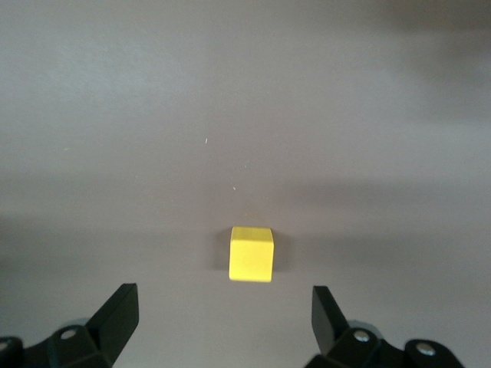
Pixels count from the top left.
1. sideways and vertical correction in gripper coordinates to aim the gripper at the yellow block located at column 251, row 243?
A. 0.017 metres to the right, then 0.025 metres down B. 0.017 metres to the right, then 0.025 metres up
A
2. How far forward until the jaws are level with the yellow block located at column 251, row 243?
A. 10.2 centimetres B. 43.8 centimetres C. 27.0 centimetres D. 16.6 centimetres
D
